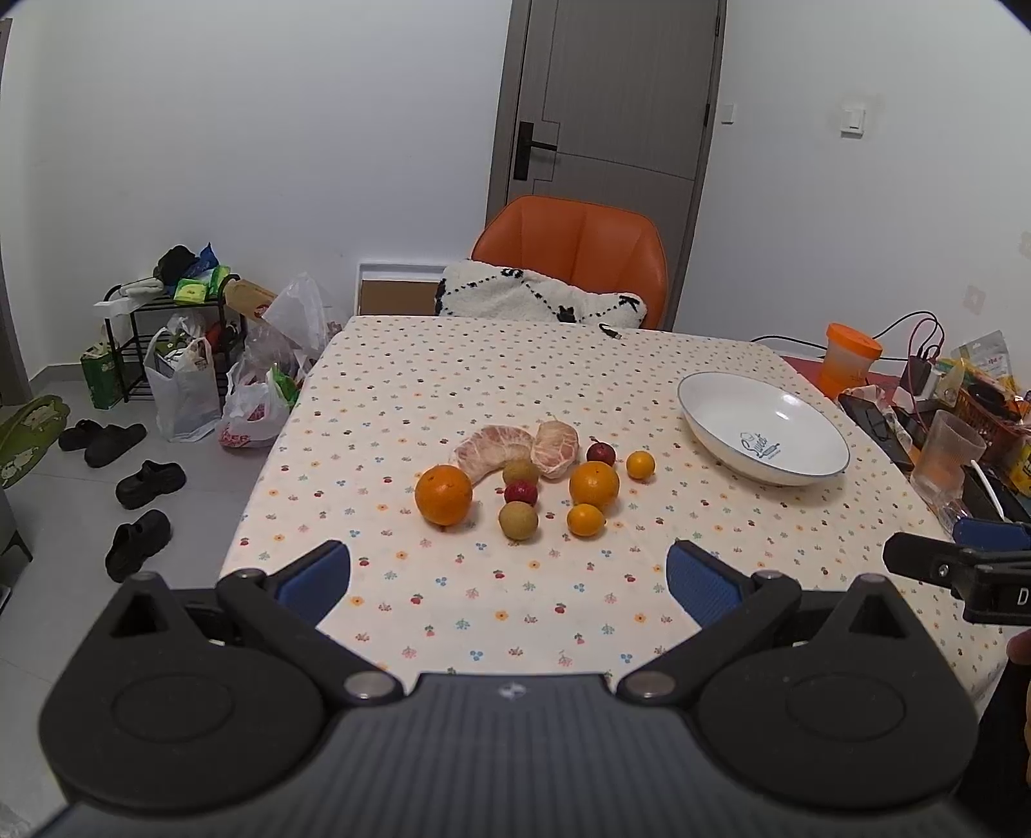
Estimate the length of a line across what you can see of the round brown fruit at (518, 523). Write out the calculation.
True span: about 2.7 cm
Edges: (513, 501), (523, 539)
Apparent span = sqrt((523 - 513)^2 + (539 - 501)^2) = 39 px
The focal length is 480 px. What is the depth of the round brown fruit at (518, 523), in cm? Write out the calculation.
Distance from the camera = focal length * true span / apparent span = 480 * 2.7 / 39 = 33.2 cm
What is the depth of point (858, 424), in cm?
54.0
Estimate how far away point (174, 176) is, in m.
1.395
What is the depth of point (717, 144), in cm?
158.6
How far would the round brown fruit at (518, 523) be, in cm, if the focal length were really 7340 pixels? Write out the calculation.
Distance from the camera = focal length * true span / apparent span = 7340 * 2.7 / 39 = 508.2 cm
